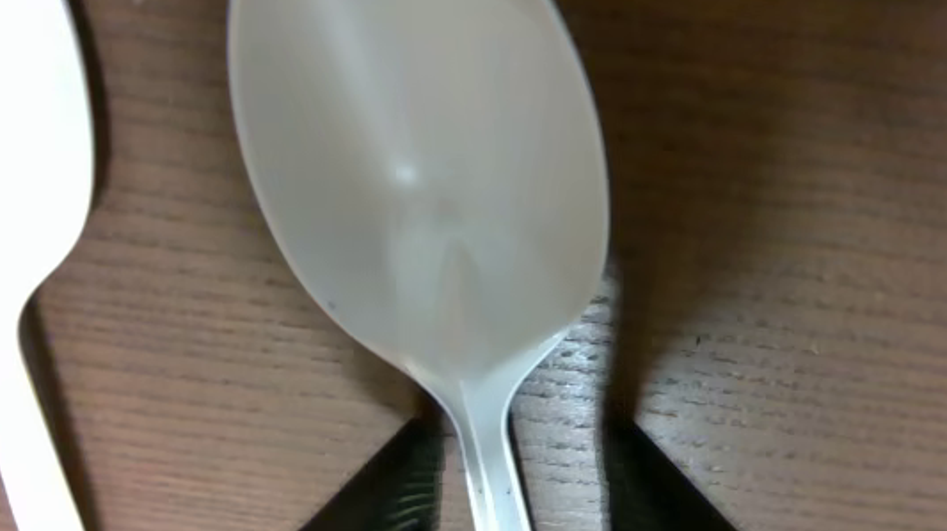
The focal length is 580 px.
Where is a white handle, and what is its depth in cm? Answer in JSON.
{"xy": [503, 530], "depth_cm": 10.0}
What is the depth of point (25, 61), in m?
0.066
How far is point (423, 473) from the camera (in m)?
0.083
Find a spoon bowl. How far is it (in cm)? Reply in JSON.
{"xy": [416, 116], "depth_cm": 6.4}
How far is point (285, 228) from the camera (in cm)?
7.3
